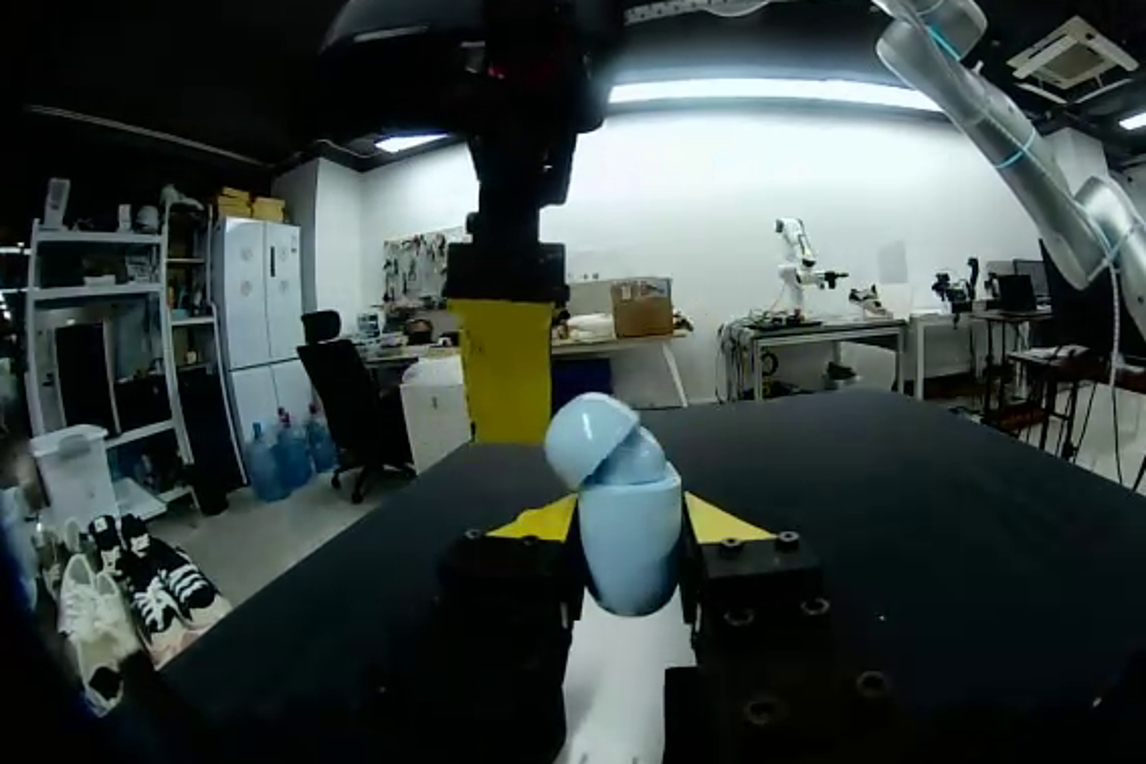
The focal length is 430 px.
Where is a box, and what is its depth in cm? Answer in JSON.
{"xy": [641, 302], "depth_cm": 252.8}
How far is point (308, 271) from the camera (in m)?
2.739
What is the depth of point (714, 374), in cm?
307.2
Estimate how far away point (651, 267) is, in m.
3.084
